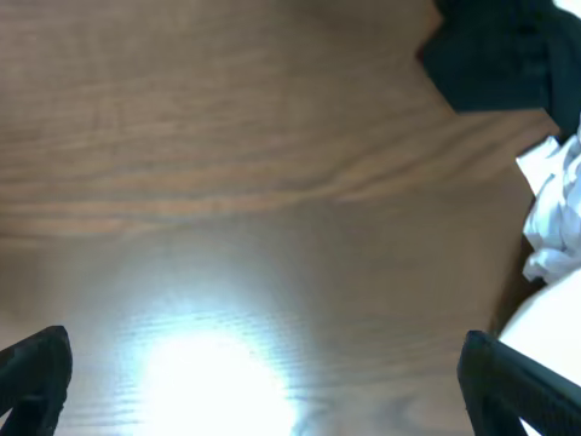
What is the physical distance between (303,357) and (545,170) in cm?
26.3

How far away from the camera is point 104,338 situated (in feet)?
1.093

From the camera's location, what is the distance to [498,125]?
34.6 cm

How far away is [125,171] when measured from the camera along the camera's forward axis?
0.325 meters

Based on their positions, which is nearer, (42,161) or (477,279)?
(42,161)

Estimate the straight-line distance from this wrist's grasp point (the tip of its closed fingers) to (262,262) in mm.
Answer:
245

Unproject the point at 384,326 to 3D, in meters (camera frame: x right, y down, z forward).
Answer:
(0.082, 0.095, 0.352)

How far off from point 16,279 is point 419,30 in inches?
15.93

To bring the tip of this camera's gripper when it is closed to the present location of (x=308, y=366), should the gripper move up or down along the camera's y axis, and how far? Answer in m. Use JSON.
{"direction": "down", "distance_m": 0.097}

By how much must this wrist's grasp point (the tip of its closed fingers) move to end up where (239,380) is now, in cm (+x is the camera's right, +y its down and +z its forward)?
(-4.0, 11.0, 25.1)

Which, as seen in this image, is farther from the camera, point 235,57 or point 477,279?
point 477,279

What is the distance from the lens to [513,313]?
360 millimetres

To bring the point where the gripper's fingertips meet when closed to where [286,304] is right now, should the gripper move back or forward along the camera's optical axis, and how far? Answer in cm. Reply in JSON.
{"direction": "forward", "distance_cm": 24.9}

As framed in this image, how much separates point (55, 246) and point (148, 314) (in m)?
0.099

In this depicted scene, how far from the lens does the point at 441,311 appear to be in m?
0.355

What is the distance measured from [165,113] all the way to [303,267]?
0.176 metres

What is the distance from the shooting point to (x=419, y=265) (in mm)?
350

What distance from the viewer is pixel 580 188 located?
1.047 feet

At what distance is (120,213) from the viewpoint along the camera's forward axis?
32.7cm

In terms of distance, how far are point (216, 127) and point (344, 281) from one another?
0.172 m

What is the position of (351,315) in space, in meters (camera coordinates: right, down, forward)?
(0.053, 0.085, 0.349)

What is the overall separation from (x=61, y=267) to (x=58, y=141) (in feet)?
0.354

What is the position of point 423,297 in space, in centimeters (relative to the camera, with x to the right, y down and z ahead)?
(11.5, 7.0, 35.2)

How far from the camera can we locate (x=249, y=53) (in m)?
0.326
